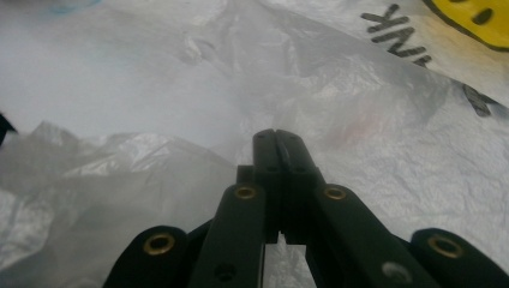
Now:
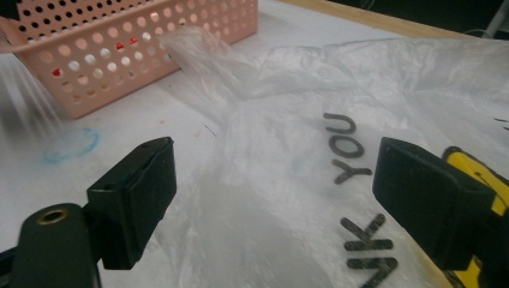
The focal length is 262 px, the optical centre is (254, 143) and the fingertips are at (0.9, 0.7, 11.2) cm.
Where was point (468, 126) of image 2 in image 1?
out of view
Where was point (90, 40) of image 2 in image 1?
out of view
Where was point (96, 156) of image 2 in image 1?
[106, 4]
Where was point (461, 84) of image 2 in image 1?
out of view
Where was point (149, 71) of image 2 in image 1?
out of view
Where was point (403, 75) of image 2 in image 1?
out of view
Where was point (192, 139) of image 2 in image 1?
out of view
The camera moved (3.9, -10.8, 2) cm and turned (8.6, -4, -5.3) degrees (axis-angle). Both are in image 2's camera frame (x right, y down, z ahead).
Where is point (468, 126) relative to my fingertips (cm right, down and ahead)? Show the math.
In image 1: out of view, so can't triangulate
Depth by eye ~ 21.6 cm
Right of the camera ~ 17.9 cm
Down from the camera ~ -1.4 cm
Offset = (right, down, depth) - fingertips = (17.9, -1.4, 21.6) - (0.9, 0.7, 11.2) = (17.0, -2.1, 10.4) cm
Between the fingers? no
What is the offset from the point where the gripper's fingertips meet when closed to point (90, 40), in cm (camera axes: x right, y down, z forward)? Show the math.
In image 1: out of view, so can't triangulate
Depth by eye ~ 23.5 cm
Right of the camera ~ -14.8 cm
Down from the camera ~ -9.4 cm
Offset = (right, down, depth) - fingertips = (-14.8, -9.4, 23.5) - (0.9, 0.7, 11.2) = (-15.7, -10.1, 12.3) cm
Between the fingers? no
